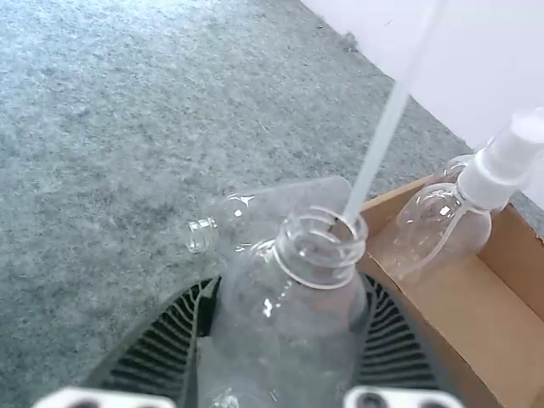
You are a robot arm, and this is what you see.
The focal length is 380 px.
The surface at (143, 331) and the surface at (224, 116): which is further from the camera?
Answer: The surface at (224, 116) is deeper.
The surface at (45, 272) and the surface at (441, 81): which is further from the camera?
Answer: The surface at (441, 81) is deeper.
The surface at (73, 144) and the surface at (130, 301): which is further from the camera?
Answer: The surface at (73, 144) is deeper.
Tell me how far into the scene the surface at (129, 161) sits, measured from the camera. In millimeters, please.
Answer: 250 millimetres from the camera.
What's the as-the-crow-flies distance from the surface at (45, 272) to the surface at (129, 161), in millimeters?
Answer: I get 88 millimetres.
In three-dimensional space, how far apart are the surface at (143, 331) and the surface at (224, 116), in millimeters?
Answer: It comes to 258 millimetres.
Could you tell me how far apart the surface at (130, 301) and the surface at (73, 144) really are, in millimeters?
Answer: About 117 millimetres apart.
